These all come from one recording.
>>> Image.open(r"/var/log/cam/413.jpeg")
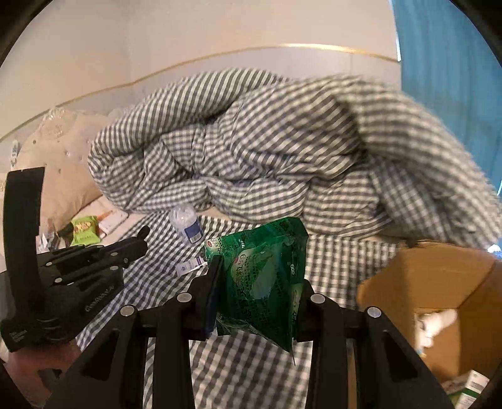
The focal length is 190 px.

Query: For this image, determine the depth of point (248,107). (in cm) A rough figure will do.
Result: 36 cm.
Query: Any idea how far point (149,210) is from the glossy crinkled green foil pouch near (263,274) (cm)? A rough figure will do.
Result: 55 cm.
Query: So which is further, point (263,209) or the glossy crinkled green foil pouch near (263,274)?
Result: Point (263,209).
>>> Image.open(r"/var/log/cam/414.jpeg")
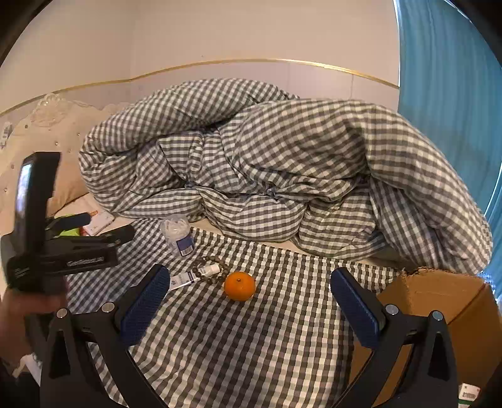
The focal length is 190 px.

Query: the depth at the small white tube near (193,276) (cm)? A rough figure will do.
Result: 36 cm.
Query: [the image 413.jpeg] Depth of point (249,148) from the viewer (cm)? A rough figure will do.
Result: 39 cm.
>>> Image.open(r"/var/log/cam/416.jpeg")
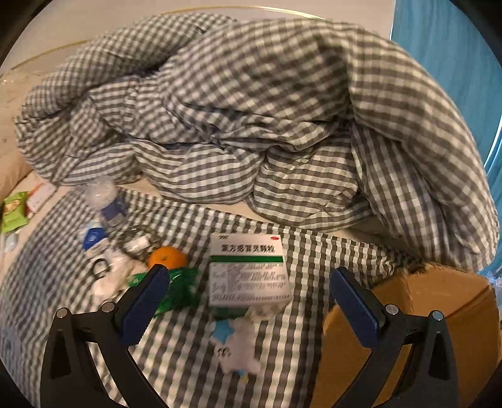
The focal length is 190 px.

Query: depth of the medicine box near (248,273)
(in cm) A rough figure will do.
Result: 17 cm.
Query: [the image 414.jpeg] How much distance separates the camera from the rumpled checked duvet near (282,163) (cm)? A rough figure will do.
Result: 36 cm.
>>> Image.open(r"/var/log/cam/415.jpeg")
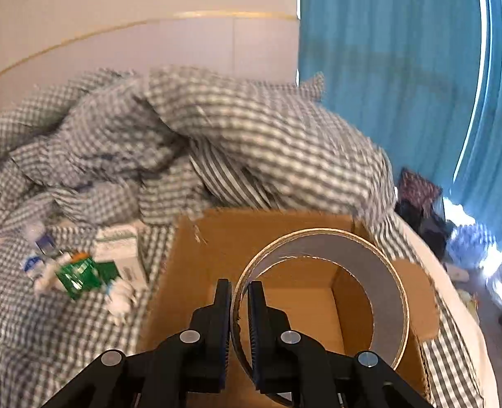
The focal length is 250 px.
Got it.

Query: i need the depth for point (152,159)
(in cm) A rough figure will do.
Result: 48 cm.
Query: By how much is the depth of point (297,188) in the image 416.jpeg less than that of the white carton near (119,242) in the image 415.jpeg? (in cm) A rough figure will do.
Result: 7 cm.
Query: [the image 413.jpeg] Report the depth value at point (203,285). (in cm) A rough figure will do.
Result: 9 cm.
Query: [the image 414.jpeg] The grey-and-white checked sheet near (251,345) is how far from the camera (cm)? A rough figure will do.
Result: 25 cm.
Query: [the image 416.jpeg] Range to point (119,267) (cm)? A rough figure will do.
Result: 20 cm.
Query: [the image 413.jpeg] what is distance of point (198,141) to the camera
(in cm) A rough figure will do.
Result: 48 cm.
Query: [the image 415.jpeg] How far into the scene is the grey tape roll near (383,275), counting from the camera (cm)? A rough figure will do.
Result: 13 cm.
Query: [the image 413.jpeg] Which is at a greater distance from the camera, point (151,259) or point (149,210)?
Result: Point (149,210).
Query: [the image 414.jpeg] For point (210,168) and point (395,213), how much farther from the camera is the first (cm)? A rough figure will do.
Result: 16 cm.
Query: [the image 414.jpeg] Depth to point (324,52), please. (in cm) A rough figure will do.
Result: 81 cm.
